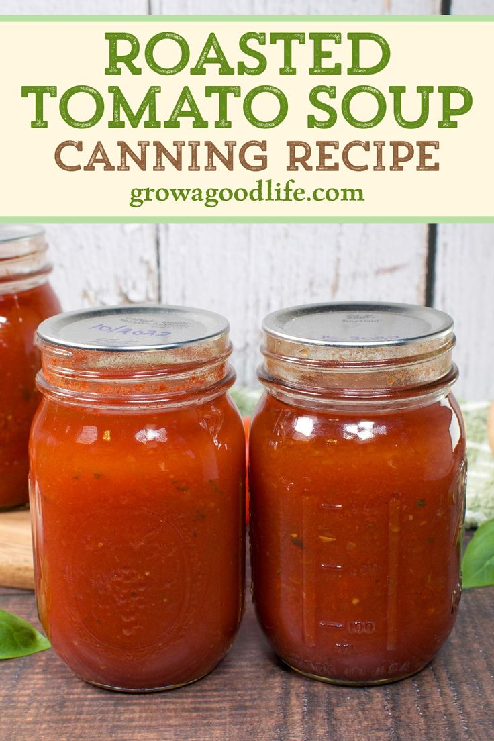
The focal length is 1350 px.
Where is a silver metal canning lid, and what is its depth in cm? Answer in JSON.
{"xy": [357, 346], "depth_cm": 46.6}
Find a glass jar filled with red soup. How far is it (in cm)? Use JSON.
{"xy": [139, 495], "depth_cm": 47.2}
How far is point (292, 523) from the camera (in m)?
0.488
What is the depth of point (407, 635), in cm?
49.2
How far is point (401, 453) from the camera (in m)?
0.474
